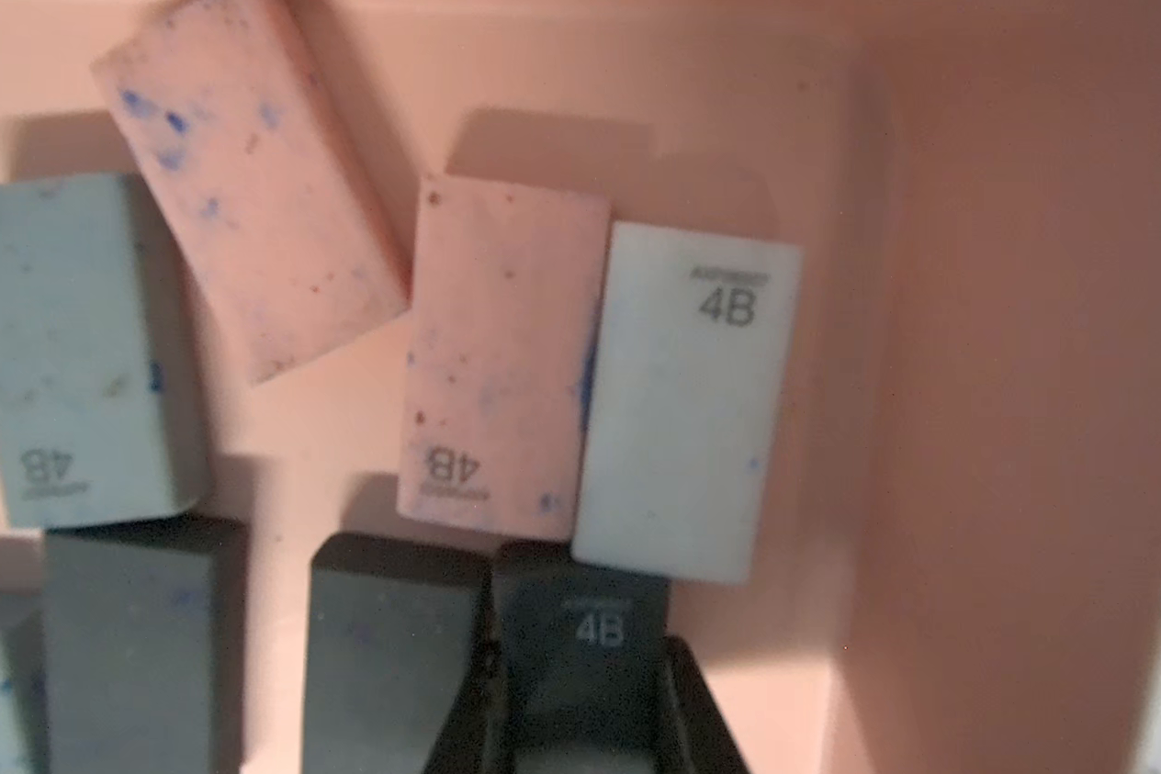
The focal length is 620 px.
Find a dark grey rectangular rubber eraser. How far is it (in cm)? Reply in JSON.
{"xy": [147, 603], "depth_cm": 8.7}
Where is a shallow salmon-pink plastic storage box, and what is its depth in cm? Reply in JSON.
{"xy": [851, 49], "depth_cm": 8.8}
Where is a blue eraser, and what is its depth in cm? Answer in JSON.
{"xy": [67, 259], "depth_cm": 8.5}
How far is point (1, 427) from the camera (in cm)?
8.8
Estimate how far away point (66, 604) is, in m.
0.089
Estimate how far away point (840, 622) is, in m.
0.100
